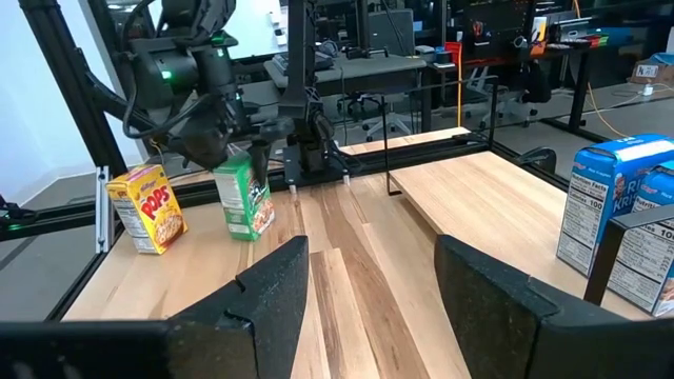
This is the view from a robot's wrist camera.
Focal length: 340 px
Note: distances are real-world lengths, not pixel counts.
direct distance the spot at (x=291, y=163)–the spot at (x=351, y=117)	292.9 centimetres
sensor-to-spot at (x=171, y=46) distance	39.9 centimetres
farther target (the spot at (x=425, y=112), the spot at (x=425, y=357))	the spot at (x=425, y=112)
farther object (the spot at (x=618, y=164) | the spot at (x=88, y=192))	the spot at (x=88, y=192)
sensor-to-spot at (x=291, y=163) distance	72.8 centimetres
the spot at (x=351, y=117) camera depth	356.8 centimetres
line length the spot at (x=171, y=46) to the spot at (x=88, y=192)	325.3 centimetres
